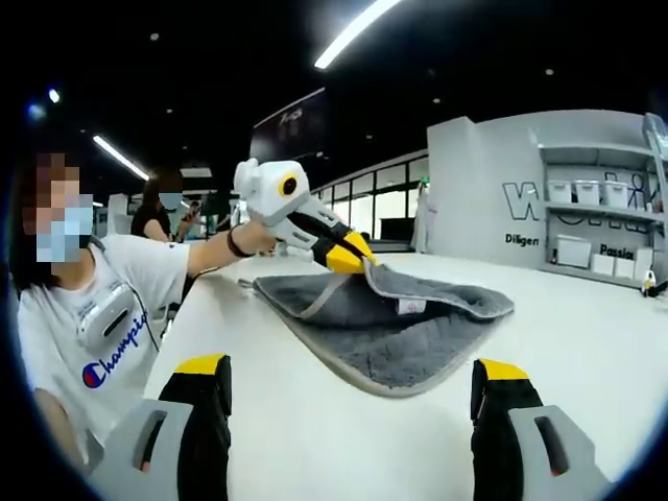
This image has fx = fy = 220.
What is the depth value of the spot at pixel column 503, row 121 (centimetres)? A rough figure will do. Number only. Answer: 191
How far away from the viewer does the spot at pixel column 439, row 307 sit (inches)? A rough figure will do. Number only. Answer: 11
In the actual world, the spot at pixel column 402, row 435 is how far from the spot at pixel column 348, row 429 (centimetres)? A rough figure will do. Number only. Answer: 3
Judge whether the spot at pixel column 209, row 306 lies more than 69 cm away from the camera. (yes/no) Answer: no
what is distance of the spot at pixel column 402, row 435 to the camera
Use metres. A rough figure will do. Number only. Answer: 0.09
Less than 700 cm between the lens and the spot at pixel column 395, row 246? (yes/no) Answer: yes
